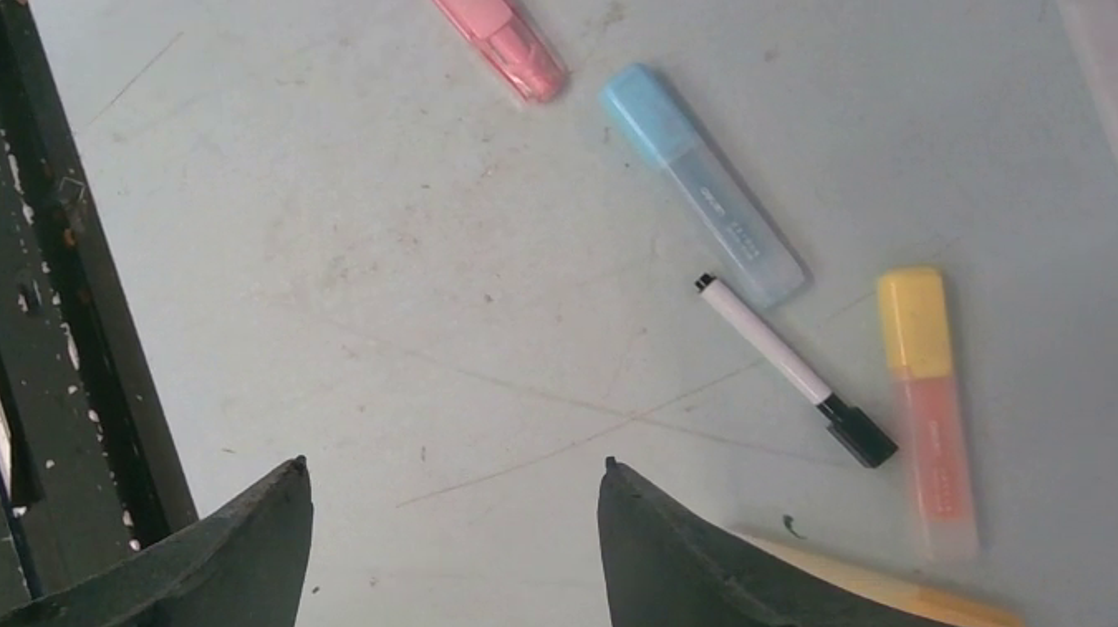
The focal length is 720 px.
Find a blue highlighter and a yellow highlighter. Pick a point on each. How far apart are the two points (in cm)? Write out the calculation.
Blue highlighter: pixel (706, 189), depth ≈ 29.6 cm
Yellow highlighter: pixel (931, 411), depth ≈ 27.9 cm
Difference across the image ≈ 12.4 cm
Depth difference = 29.6 - 27.9 = 1.7 cm
Distance = √(difference across the image² + depth difference²) = √(12.4² + 1.7²) = 12.5 cm
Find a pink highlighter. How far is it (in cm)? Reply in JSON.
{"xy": [509, 38], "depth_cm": 31.5}
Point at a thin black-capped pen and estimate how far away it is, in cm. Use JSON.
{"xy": [795, 369], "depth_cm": 29.4}
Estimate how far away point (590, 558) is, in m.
0.312
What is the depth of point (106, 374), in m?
0.354
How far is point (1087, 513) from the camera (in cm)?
28.1
